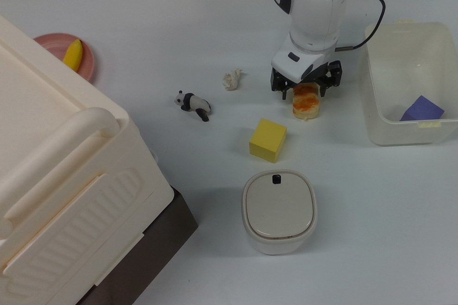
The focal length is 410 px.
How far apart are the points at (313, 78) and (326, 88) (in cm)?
11.2
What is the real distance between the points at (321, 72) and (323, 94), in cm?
12.6
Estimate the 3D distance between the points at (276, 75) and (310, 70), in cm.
11.3
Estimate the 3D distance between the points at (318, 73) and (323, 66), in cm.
1.8
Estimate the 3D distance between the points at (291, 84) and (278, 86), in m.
0.028
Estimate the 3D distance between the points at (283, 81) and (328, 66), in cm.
10.5
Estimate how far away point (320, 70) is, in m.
0.791
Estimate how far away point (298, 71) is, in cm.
72.3
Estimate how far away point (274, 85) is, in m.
0.864
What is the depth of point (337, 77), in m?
0.860
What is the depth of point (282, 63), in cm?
72.9
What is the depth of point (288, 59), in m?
0.729
